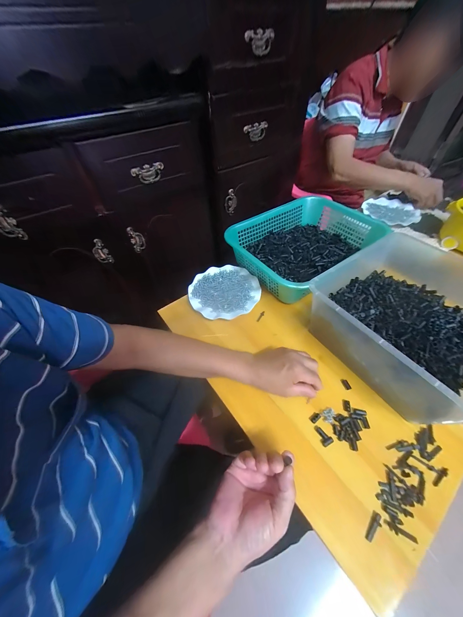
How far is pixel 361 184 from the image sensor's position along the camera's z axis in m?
0.844

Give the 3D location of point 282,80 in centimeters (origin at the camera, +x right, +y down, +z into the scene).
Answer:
(16.8, -74.7, 69.6)

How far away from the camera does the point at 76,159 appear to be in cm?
48.6

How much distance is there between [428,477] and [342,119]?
1.062m

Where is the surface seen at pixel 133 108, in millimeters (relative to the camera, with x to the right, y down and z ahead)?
(-218, -447, 475)

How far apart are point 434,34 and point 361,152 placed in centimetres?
32.1

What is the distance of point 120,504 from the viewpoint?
0.969 feet

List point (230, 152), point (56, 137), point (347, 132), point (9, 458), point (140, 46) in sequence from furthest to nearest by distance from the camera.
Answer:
1. point (347, 132)
2. point (230, 152)
3. point (56, 137)
4. point (140, 46)
5. point (9, 458)

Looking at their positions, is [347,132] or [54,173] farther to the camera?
[347,132]

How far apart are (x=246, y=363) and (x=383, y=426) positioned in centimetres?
25.8

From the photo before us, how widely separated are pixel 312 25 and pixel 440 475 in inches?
42.98

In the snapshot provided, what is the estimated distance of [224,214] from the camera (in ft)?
2.627

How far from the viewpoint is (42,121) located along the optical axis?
1.334 ft

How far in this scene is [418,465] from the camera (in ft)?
1.082

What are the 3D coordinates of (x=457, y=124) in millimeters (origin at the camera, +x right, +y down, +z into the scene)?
(1723, -1404, 1619)

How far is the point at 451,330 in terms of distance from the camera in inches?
16.22

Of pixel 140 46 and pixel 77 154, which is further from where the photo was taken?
pixel 77 154

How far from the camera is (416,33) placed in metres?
0.695

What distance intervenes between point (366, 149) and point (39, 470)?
130.8 centimetres

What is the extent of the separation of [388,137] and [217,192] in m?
0.841

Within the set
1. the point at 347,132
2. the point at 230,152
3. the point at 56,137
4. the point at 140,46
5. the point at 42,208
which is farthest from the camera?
the point at 347,132

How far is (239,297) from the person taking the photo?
53.8 cm

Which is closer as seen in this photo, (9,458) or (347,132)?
(9,458)
